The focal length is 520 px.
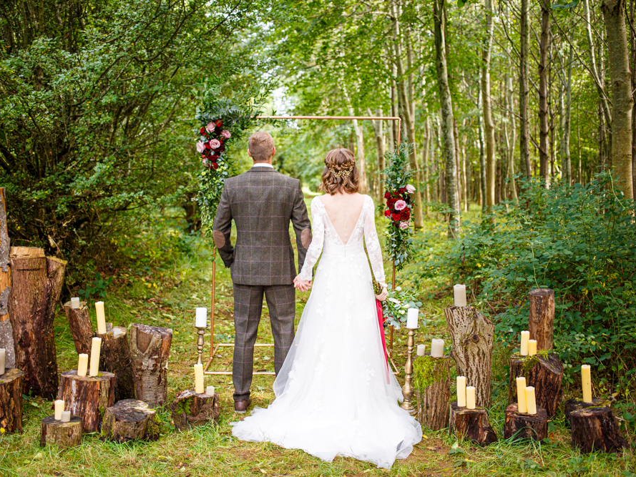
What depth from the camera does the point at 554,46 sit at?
14.8m

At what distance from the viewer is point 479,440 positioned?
3830 millimetres

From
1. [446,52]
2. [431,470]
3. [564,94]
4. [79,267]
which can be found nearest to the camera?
[431,470]

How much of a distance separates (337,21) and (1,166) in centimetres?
820

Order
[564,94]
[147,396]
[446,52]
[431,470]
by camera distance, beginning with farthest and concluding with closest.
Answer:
[564,94], [446,52], [147,396], [431,470]

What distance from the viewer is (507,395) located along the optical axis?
15.3ft

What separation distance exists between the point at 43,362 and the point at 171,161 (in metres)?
3.71

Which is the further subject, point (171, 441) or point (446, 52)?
point (446, 52)

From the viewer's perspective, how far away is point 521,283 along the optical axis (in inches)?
225

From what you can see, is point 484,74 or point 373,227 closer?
point 373,227

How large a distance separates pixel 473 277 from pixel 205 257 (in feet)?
19.8

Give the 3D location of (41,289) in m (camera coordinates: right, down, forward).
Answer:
(-2.38, 0.44, 4.47)

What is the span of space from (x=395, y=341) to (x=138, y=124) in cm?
445

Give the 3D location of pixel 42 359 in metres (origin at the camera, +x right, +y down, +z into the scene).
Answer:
(-2.39, 1.05, 4.50)

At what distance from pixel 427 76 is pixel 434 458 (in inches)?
442

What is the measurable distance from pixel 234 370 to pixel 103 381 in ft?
3.63

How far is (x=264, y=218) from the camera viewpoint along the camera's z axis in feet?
14.6

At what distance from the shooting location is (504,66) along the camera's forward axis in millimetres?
18383

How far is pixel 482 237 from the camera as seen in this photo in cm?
689

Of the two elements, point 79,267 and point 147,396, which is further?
point 79,267

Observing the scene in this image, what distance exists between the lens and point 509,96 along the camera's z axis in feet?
59.7

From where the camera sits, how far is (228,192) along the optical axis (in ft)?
14.6

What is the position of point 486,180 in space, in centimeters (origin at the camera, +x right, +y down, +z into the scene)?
(426, -147, 1323)
